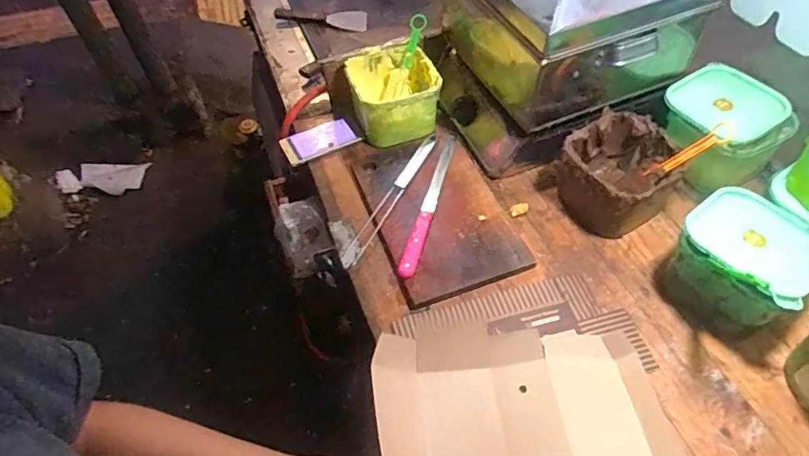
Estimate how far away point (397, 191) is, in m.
0.823
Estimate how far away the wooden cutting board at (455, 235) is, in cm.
81.4
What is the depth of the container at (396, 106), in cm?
92.6
